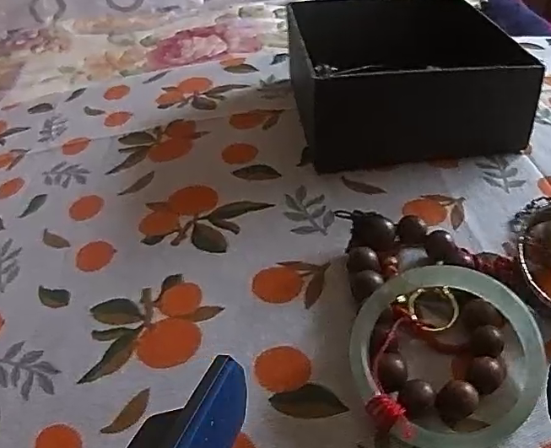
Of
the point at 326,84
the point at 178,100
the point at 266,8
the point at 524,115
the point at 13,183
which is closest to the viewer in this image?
the point at 326,84

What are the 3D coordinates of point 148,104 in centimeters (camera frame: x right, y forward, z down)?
(-9.4, 35.9, -8.4)

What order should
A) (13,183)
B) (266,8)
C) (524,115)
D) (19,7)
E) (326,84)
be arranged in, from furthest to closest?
(19,7)
(266,8)
(13,183)
(524,115)
(326,84)

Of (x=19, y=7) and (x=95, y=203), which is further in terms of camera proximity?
(x=19, y=7)

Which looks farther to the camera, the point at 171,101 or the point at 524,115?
the point at 171,101

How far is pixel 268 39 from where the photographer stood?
1.13 m

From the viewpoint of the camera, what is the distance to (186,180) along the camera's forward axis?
0.28 m

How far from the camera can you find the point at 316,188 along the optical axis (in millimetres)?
268

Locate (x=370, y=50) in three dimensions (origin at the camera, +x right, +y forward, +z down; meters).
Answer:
(0.064, 0.349, -0.123)

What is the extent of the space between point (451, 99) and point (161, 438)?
22.1 centimetres

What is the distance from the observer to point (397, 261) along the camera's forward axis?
0.22 meters

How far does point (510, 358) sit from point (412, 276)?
0.05 m

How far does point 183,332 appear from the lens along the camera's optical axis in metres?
0.21

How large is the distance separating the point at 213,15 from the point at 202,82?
1023mm

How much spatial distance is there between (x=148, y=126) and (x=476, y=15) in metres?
0.23

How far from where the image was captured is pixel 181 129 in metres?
0.33

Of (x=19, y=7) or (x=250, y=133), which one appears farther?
(x=19, y=7)

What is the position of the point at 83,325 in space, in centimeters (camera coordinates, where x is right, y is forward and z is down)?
(-8.6, 21.3, 4.3)

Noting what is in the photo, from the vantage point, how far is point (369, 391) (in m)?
0.16

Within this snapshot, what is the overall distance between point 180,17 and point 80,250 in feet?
3.96

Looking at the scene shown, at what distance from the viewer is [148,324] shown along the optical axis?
0.694 feet

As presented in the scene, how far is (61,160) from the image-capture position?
0.32 meters
